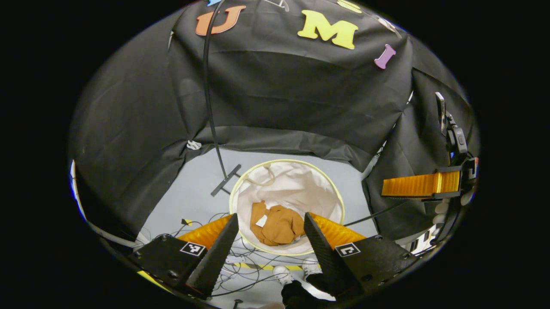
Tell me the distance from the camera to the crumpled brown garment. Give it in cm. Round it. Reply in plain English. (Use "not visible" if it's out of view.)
The crumpled brown garment sits 57 centimetres from the camera.
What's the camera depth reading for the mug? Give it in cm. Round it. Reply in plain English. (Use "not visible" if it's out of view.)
not visible
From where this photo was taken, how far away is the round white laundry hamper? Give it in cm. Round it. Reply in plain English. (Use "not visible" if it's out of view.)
From the viewpoint of this photo, the round white laundry hamper is 50 centimetres away.
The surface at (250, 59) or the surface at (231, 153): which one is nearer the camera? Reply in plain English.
Comparing how far the surface at (250, 59) and the surface at (231, 153) are from the camera, the nearer is the surface at (250, 59).
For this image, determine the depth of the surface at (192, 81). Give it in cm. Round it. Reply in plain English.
The photo places the surface at (192, 81) at a depth of 63 centimetres.
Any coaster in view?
No.
